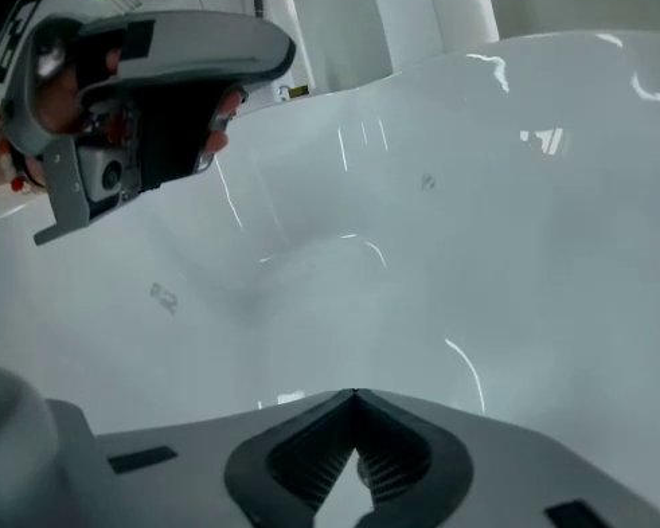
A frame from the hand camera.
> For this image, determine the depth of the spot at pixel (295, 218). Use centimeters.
68.2 centimeters.
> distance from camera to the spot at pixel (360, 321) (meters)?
0.421 meters.
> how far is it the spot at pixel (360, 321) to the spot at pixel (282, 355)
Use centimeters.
18.1 centimeters.
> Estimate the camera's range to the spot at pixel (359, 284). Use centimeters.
49.2 centimeters.
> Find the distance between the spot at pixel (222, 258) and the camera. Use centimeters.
58.4 centimeters.
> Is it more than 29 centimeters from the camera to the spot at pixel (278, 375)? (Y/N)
Y.
